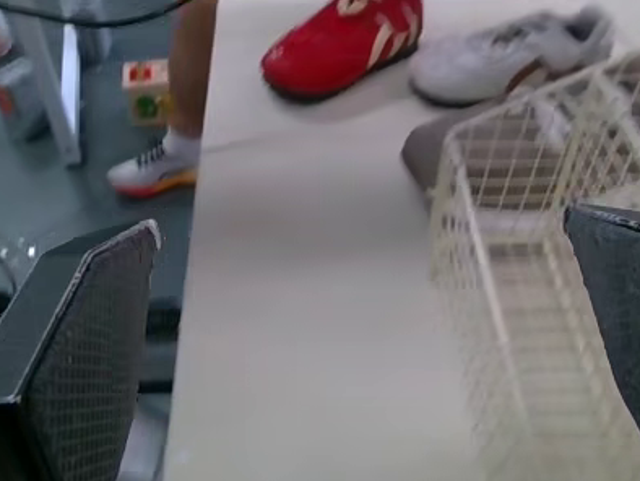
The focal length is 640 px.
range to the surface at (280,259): 412 millimetres
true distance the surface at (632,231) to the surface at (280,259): 335 millimetres
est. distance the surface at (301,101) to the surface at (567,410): 318 millimetres
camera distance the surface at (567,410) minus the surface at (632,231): 254 millimetres
